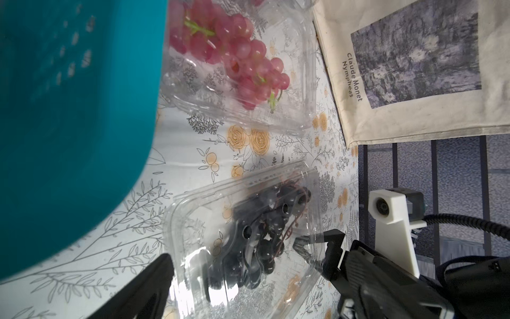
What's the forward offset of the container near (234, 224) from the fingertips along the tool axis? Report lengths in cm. 8.7 centimetres.
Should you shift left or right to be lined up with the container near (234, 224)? Left.
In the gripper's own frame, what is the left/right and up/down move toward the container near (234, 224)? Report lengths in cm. Left 2.6 centimetres / down 6.5 centimetres.
